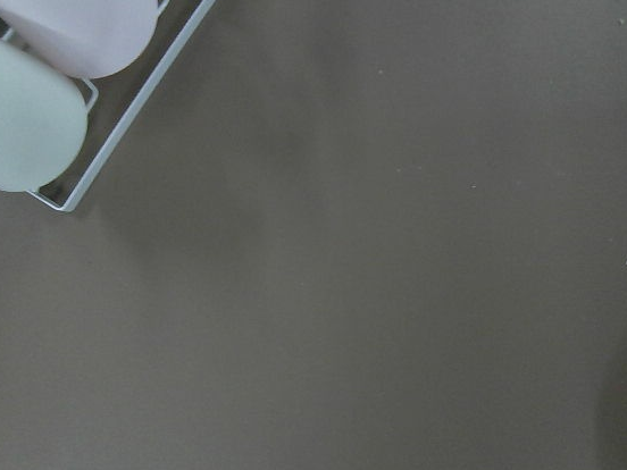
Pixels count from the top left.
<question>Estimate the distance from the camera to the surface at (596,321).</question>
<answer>14.7 in</answer>
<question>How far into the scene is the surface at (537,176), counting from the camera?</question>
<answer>15.0 in</answer>
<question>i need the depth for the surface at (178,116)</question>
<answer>15.1 in</answer>
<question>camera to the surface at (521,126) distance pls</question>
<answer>15.0 in</answer>
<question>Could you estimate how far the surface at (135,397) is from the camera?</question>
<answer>14.7 in</answer>
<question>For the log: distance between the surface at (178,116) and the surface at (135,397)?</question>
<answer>8.0 in</answer>
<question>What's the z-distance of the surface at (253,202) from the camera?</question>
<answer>15.0 in</answer>
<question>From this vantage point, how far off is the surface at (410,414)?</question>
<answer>14.7 in</answer>
